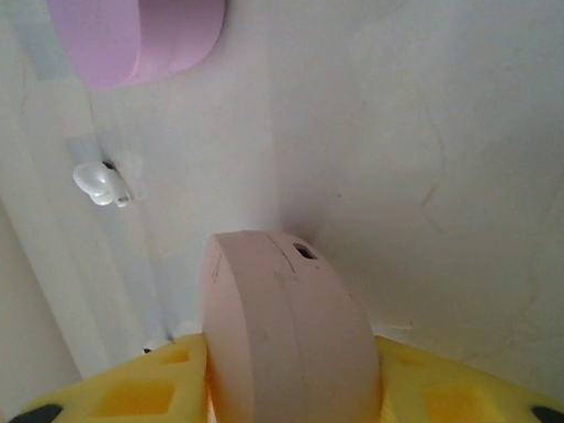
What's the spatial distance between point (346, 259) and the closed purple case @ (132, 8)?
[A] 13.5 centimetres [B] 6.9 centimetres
[B] 6.9 centimetres
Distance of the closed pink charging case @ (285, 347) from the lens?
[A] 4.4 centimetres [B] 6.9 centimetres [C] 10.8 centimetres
[B] 6.9 centimetres
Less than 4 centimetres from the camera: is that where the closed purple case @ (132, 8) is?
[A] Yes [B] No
[B] No
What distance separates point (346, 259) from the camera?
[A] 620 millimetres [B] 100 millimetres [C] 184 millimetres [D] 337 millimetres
[B] 100 millimetres
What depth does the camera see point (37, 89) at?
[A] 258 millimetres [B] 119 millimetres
[A] 258 millimetres
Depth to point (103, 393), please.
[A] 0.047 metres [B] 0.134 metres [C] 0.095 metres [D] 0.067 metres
[D] 0.067 metres
